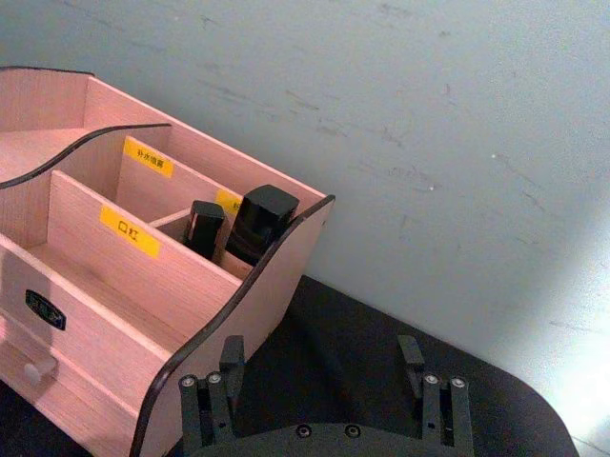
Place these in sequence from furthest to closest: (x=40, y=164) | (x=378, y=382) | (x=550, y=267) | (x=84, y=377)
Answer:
1. (x=550, y=267)
2. (x=378, y=382)
3. (x=40, y=164)
4. (x=84, y=377)

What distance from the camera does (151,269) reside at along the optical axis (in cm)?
24.1

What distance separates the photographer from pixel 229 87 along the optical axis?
0.404m

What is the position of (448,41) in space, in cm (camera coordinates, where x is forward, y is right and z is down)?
(33.3, 13.0, -16.8)

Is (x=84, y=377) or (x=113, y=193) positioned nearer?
(x=84, y=377)

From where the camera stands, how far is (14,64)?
47.0 cm

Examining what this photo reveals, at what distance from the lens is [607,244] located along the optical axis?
0.356 metres

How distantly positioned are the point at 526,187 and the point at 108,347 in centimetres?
37.0

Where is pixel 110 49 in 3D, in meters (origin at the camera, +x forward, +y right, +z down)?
(0.427, -0.221, -0.207)

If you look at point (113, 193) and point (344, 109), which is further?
point (344, 109)

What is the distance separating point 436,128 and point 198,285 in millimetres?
269

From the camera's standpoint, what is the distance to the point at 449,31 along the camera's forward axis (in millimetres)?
330

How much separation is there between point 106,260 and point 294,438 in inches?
8.15

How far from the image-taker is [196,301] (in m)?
0.232

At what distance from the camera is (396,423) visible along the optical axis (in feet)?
1.014

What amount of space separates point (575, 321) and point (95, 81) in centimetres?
54.5

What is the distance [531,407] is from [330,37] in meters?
0.427

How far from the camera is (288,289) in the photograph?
312 millimetres

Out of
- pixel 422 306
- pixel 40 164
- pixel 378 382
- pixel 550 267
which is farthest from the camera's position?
pixel 422 306

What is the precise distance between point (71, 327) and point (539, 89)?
39.6cm

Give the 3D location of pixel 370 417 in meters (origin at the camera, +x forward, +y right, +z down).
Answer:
(0.304, 0.055, 0.154)

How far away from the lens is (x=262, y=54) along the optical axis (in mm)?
382

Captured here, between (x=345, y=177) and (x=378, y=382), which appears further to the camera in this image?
(x=345, y=177)
